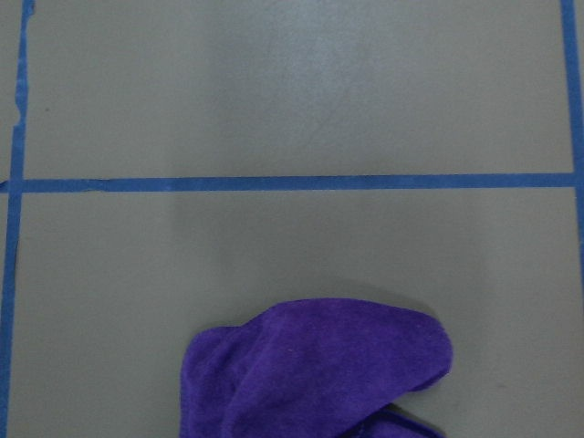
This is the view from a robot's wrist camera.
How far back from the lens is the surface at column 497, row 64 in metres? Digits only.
0.303
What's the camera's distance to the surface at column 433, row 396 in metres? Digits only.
0.284
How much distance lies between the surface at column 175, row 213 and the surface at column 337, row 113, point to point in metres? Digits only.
0.136
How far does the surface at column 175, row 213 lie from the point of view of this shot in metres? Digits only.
0.302
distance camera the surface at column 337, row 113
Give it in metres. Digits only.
0.304
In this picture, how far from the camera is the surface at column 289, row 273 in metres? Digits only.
0.295
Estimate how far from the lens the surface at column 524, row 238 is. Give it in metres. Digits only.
0.291
